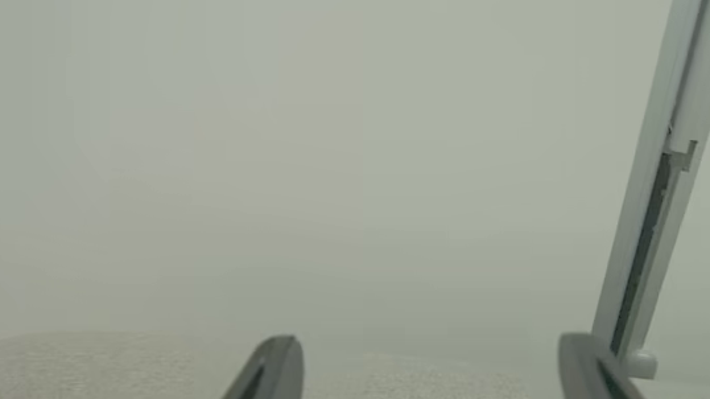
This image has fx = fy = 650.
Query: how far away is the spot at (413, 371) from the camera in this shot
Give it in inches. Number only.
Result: 18.3
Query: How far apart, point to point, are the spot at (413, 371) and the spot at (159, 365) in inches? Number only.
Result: 7.0
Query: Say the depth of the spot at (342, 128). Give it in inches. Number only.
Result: 29.8
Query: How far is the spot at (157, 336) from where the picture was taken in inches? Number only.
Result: 20.1
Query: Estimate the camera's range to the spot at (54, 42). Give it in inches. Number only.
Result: 30.3
